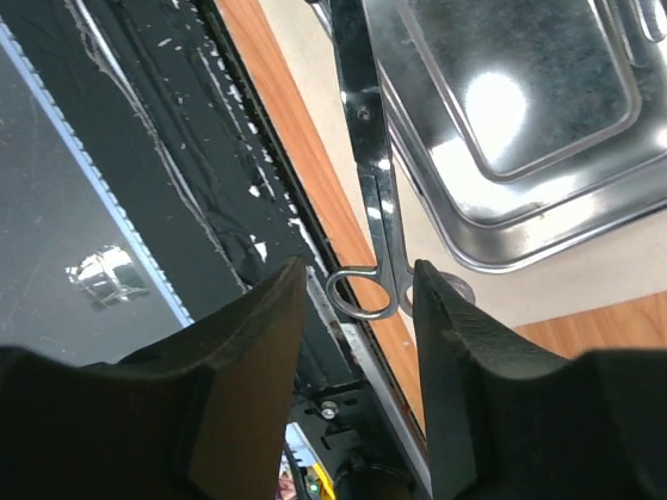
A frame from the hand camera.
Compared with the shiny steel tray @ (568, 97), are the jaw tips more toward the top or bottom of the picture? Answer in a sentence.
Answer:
The jaw tips are closer to the bottom edge than the shiny steel tray @ (568, 97).
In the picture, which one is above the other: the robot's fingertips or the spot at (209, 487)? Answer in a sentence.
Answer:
In the picture, the robot's fingertips are above the spot at (209, 487).
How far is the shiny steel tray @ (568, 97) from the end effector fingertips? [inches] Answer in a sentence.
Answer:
The Euclidean distance from the gripper fingertips to the shiny steel tray @ (568, 97) is 7.0 inches.
